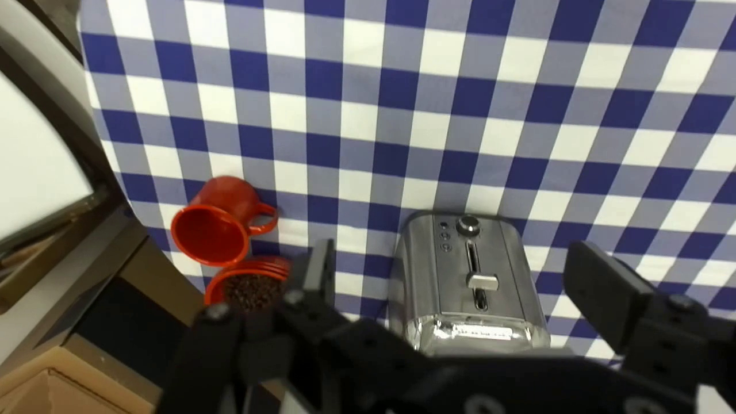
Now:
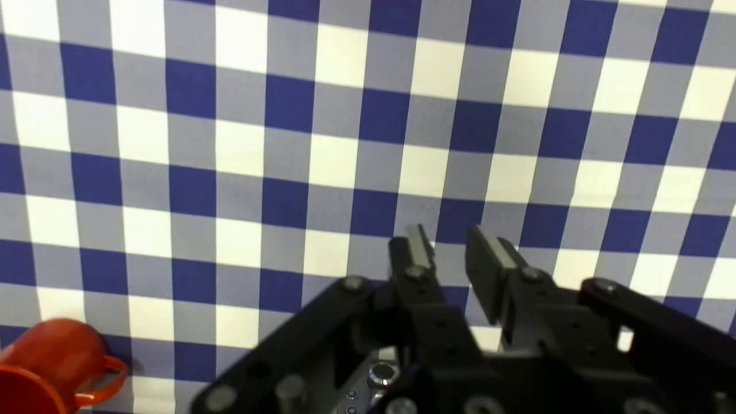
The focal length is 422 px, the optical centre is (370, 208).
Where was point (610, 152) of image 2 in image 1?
[707, 40]
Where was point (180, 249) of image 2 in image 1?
[313, 126]
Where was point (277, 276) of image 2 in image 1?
[388, 148]
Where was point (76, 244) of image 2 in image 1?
[235, 121]
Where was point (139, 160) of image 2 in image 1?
[282, 55]
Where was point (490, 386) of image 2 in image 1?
on the gripper
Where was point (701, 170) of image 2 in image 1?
out of view
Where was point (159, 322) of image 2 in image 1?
[296, 180]
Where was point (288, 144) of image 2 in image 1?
[404, 38]
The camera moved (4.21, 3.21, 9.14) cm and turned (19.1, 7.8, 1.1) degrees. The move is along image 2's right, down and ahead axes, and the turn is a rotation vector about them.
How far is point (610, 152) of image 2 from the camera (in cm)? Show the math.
In image 1: (707, 40)
Lens distortion: small
Without the rotation = (707, 40) rotated by (-19.1, -7.8, -1.1) degrees = (602, 192)
Disparity in y = 192 − 152 = 40 px
Pixels from centre = 192 − 208 = -16 px
Depth = (focal length × move down − pixels from centre × move ahead) / disparity = (422 × 3.21 − (-16) × 9.14) / 40 = (1354.62 − (-146.24)) / 40 = 1500.86 / 40 = 37.5 cm
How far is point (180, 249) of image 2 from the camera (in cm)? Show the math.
In image 1: (313, 126)
Lens distortion: small
Without the rotation = (313, 126) rotated by (-19.1, -7.8, -1.1) degrees = (253, 270)
Disparity in x = 253 − 180 = 73 px
Pixels from centre = 253 − 370 = -117 px
Depth = (focal length × move right − pixels from centre × move ahead) / disparity = (422 × 4.21 − (-117) × 9.14) / 73 = (1776.62 − (-1069.38)) / 73 = 2846 / 73 = 39.0 cm
